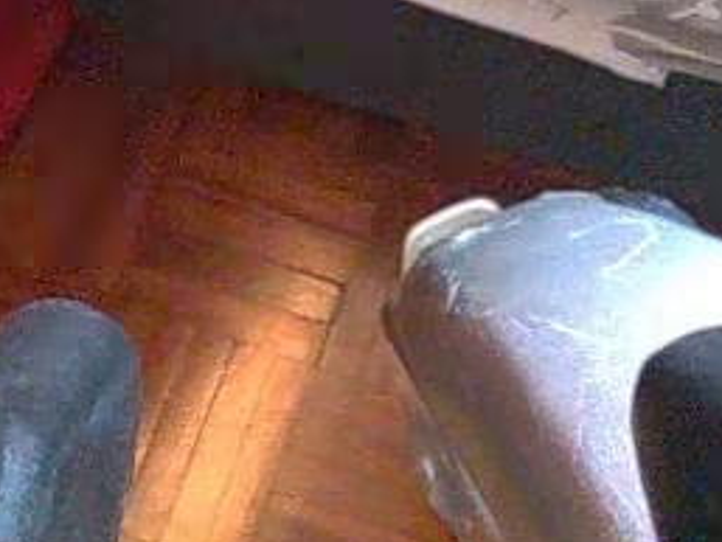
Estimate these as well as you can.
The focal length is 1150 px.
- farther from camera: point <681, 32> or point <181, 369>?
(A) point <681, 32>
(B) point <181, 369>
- (B)
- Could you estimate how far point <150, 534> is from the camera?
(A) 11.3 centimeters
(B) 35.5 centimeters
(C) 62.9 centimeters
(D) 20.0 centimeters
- (C)
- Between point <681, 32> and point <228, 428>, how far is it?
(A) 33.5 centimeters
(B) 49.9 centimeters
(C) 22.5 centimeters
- (A)
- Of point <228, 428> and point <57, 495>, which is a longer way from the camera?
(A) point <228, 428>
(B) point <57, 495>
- (A)
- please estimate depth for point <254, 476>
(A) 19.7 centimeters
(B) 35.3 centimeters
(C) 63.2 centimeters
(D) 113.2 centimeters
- (C)
